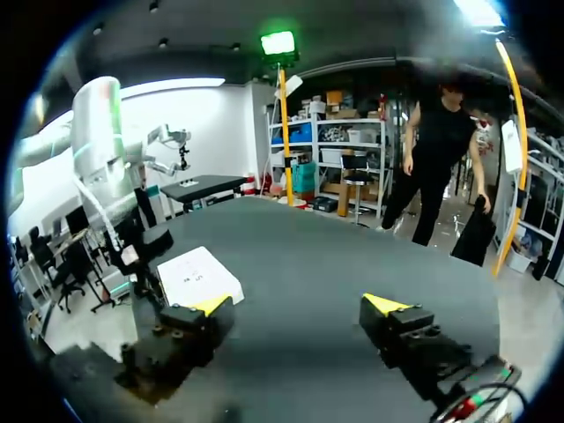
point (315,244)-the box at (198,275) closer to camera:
box at (198,275)
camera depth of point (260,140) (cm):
351.9
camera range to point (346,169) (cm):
214.2
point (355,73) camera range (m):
2.301
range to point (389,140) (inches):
90.5
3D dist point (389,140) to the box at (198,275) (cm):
290.3
